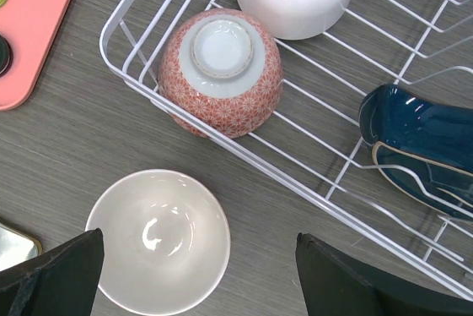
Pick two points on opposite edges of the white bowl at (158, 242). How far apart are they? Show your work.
True size ≈ 11.7 cm
Opposite edges: (145, 171), (175, 314)
Size in the image = √((175 − 145)² + (314 − 171)²) = 146 px
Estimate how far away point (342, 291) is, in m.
0.099
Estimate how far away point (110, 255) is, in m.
0.283
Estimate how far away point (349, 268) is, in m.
0.099
